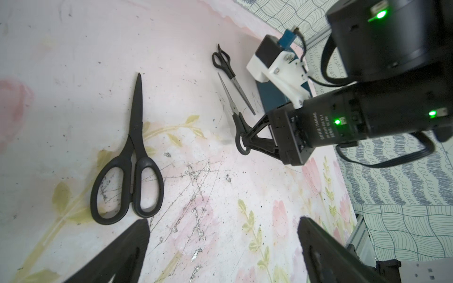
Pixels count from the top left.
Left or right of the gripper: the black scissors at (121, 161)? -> Left
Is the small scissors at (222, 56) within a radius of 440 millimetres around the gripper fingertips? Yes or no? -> Yes
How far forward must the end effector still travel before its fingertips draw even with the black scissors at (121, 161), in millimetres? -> 85 millimetres
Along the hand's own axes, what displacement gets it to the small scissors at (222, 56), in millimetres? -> 2 millimetres left / 80 millimetres up / 311 millimetres forward
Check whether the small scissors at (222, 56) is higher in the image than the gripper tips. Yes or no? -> Yes
